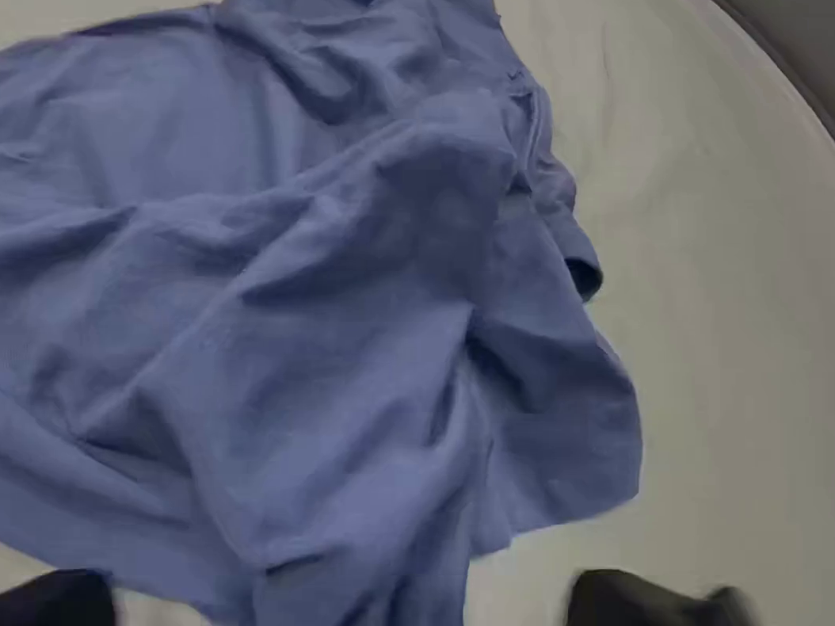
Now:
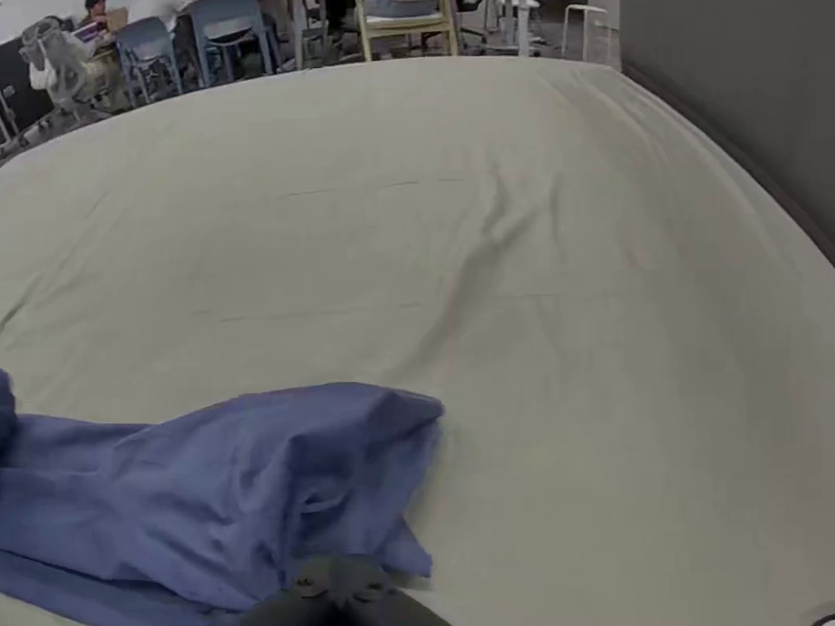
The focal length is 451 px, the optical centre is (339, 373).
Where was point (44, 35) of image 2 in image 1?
out of view
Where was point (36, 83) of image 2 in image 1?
out of view
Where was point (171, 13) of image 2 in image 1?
out of view
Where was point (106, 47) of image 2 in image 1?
out of view
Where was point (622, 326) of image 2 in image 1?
[688, 201]
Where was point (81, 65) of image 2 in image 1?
out of view
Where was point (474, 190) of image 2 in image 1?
[505, 4]
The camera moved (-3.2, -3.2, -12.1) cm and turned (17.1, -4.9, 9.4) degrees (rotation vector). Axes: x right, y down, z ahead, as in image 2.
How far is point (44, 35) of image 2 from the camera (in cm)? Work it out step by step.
In image 1: out of view, so can't triangulate
Depth ≈ 232.6 cm
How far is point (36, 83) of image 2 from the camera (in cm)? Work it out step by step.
In image 1: out of view, so can't triangulate
Depth ≈ 261.8 cm
